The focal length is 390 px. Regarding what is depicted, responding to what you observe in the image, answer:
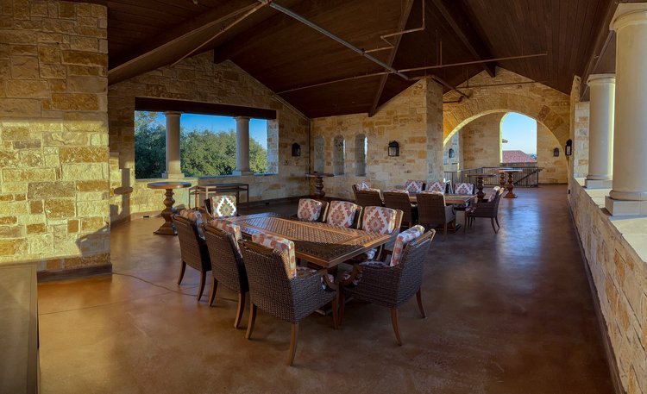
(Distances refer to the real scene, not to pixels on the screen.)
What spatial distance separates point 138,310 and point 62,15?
3273 millimetres

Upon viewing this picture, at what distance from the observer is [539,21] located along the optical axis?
5.50m

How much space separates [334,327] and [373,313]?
0.45m

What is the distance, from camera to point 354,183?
1174cm

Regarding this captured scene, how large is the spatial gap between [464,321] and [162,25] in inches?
217

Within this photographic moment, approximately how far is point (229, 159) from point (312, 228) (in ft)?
44.5

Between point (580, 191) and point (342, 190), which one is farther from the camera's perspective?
point (342, 190)

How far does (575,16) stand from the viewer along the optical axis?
4613 millimetres

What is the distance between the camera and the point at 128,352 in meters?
2.73

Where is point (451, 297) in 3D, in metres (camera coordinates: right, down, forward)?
(1.22, 0.96, 3.74)

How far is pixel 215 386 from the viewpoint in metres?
2.32

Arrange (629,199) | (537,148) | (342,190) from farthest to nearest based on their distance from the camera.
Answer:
(537,148) > (342,190) > (629,199)

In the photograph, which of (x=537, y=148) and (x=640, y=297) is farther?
(x=537, y=148)

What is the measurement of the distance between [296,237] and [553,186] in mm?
15276

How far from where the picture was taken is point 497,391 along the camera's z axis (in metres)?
2.25

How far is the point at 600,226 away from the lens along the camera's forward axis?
3.23 m

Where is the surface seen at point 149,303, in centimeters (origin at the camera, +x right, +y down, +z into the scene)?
(-160, 99, 363)

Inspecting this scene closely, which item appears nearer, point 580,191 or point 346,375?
point 346,375

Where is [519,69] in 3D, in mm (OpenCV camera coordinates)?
(5160, -3357, 10336)

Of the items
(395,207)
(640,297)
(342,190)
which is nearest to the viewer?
(640,297)

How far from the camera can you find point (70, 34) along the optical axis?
428cm

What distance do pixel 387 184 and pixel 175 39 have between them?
21.8ft

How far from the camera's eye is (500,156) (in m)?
17.5
